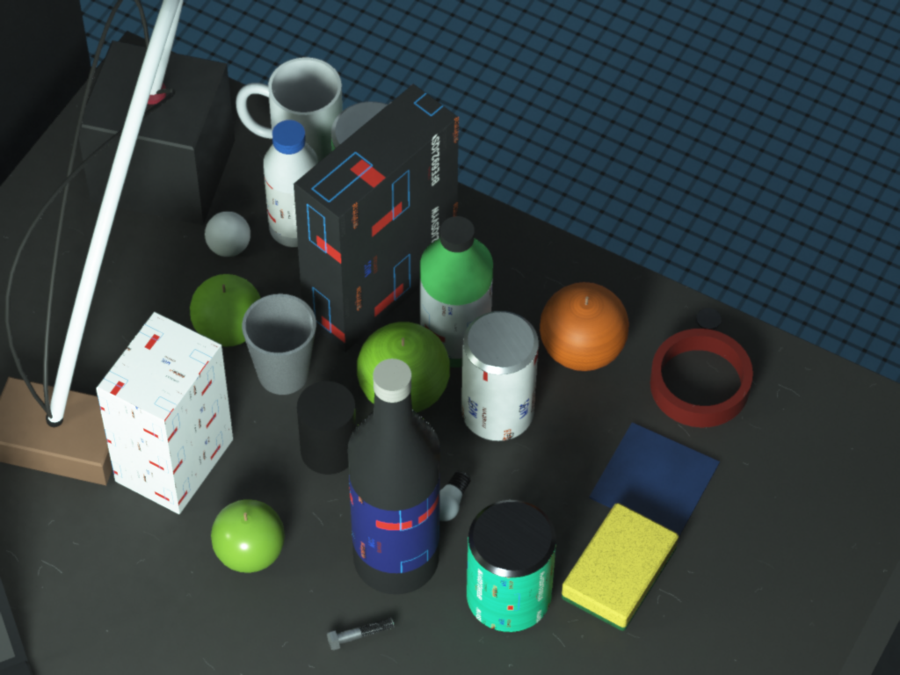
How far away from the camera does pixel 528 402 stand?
230.7cm

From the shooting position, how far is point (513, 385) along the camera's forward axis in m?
2.262

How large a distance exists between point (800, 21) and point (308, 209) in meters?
1.694

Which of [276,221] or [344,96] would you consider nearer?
[276,221]

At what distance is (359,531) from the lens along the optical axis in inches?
86.25

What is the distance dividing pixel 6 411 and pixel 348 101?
145.8 centimetres

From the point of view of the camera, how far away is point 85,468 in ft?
7.529

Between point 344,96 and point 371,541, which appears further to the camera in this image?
point 344,96

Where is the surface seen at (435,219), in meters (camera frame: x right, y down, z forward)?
(-0.013, -0.109, 2.369)

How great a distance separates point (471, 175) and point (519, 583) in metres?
1.526

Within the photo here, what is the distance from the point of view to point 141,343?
220.8 cm

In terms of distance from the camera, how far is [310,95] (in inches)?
97.76

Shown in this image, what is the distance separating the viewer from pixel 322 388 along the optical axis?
2.282m

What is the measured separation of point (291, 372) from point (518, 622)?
315 mm

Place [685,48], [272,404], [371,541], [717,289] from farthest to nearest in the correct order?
[685,48]
[717,289]
[272,404]
[371,541]

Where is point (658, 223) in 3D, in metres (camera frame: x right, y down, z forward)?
(0.290, -0.158, 3.578)

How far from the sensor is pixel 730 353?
2380mm
